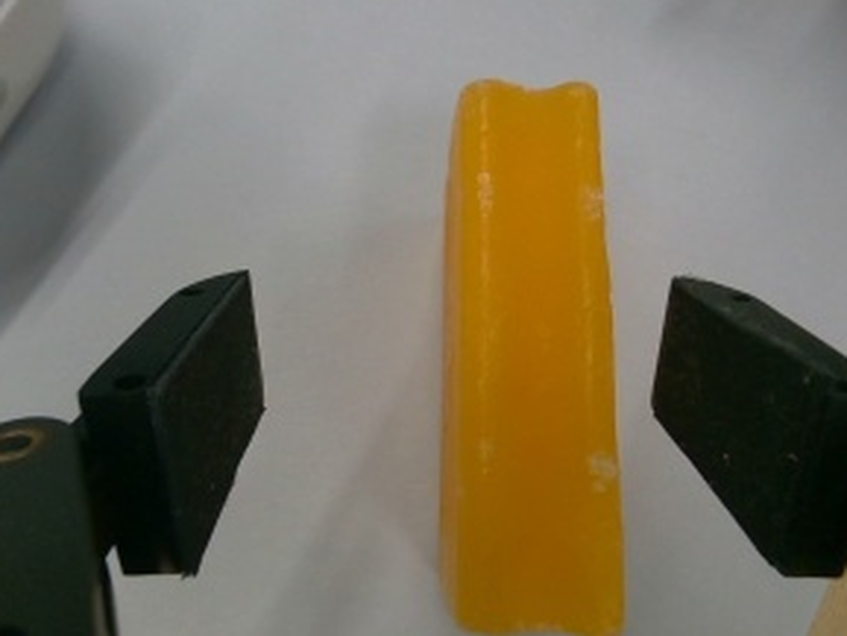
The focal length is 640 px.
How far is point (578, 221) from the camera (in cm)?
12.4
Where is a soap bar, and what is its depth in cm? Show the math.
Position in the image: (531, 452)
Edge pixels: (531, 92), (531, 628)
Size in pixels = 628 - 92 = 536 px
Physical size ~ 10.3 cm
Distance = focal length * physical size / size in pixels = 640 * 10.3 / 536 = 12.3 cm
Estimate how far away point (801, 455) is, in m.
0.08
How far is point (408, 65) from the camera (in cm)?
20.8
